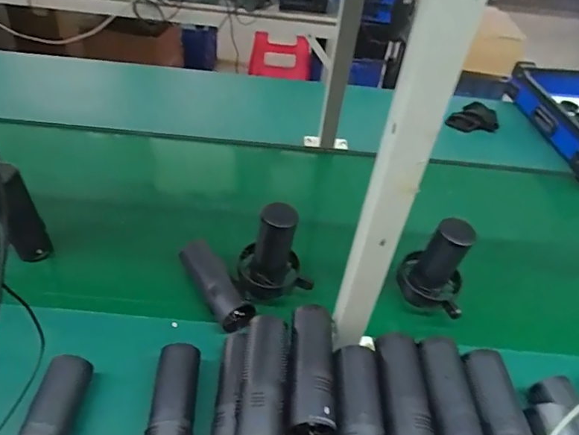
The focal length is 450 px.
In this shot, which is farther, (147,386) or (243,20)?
(243,20)

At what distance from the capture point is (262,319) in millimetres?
575

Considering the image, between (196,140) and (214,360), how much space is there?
0.63m

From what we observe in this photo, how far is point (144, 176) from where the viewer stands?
3.930ft

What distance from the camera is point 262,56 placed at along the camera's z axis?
2.73 meters

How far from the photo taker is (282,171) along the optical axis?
1.50 metres

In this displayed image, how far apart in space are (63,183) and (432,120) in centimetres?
110.0

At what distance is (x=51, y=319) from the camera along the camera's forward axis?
2.089ft

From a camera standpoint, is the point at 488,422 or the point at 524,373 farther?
the point at 524,373

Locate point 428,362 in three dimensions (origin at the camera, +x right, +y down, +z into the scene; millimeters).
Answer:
(171, 178, 559)

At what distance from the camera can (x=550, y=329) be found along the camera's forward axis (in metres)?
0.86

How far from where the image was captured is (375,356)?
0.56 metres

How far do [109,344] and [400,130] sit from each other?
1.609ft

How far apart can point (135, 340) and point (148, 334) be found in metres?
0.02

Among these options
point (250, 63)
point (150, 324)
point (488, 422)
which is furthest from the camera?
point (250, 63)

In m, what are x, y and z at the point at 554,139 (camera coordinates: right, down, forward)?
(0.667, -0.197, 1.158)

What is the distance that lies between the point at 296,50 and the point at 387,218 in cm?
250.8

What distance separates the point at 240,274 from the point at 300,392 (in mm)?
236

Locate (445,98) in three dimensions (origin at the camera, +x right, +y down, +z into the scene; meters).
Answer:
(0.129, -0.099, 0.379)

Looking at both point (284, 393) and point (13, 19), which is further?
point (13, 19)

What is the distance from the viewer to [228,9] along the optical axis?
5.388 feet

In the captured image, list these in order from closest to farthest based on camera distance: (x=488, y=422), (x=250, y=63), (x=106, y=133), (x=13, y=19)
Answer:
(x=488, y=422) → (x=106, y=133) → (x=13, y=19) → (x=250, y=63)

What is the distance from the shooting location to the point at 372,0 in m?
2.00
